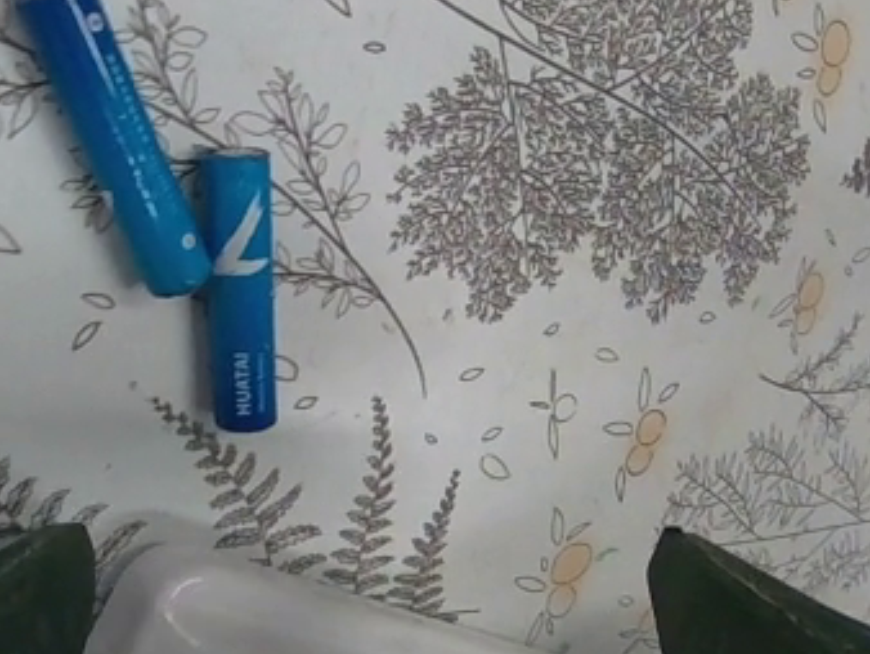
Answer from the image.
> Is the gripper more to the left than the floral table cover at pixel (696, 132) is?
Yes
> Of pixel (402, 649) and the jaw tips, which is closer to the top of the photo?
The jaw tips
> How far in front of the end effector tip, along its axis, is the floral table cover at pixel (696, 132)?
~10.1 centimeters
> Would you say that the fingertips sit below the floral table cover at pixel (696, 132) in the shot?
Yes
